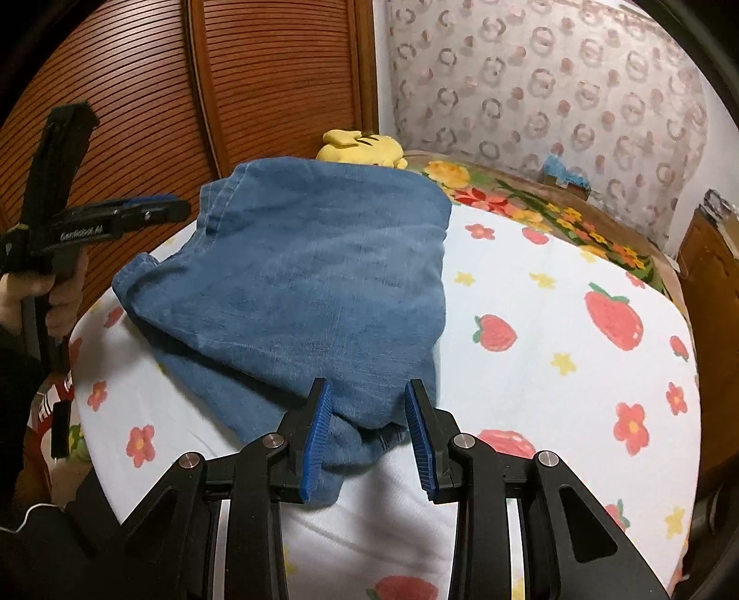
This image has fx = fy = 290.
depth reading for point (467, 468) - 7 cm
point (462, 175) depth (from camera) - 113 cm
camera depth of point (441, 494) - 7 cm
distance camera to point (447, 467) - 7 cm
foreground pick, point (604, 217) vs point (492, 157) - point (604, 217)
viewer distance to point (538, 164) - 149 cm
